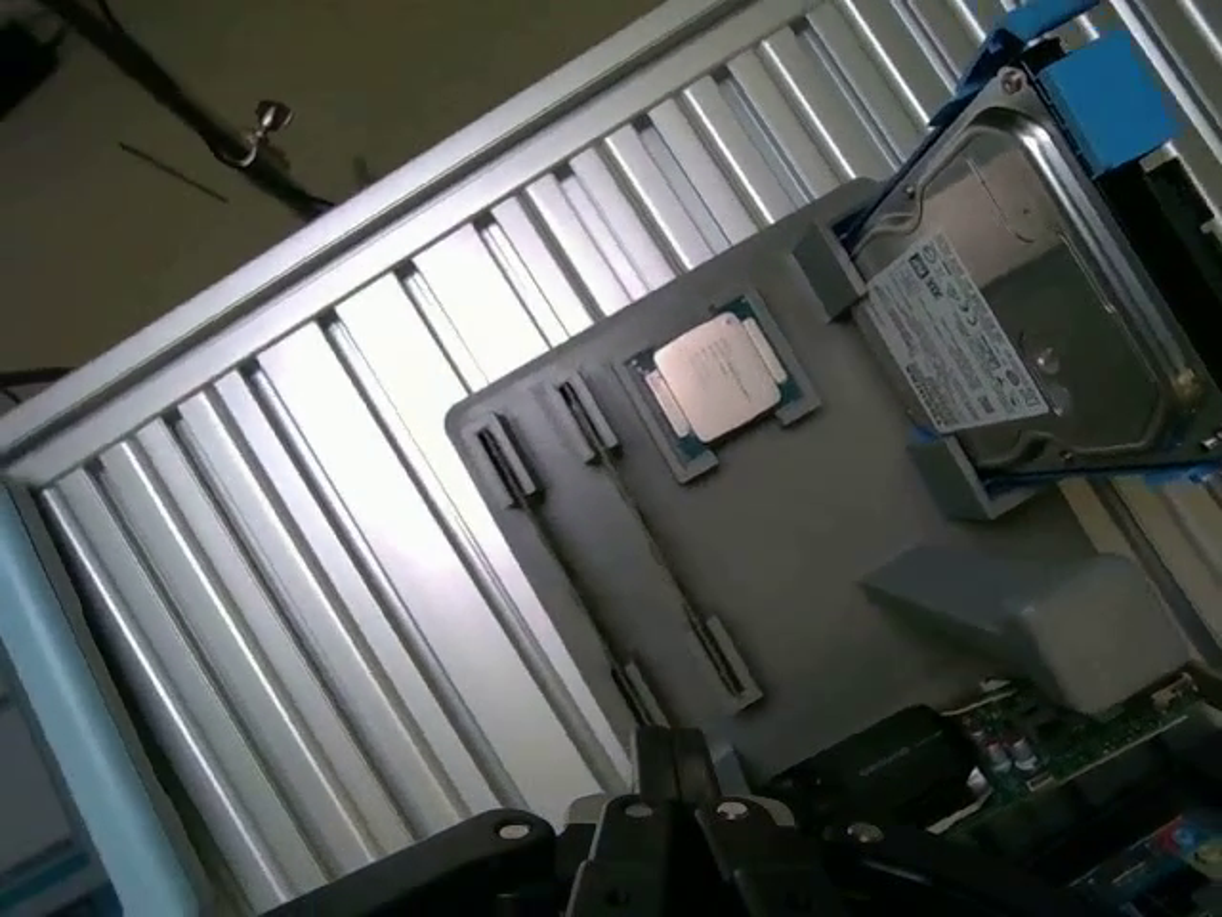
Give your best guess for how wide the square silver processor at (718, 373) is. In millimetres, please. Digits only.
48
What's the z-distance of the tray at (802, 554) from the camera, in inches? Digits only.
12
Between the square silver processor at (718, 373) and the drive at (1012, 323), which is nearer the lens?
drive
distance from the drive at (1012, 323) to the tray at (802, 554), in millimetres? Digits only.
130
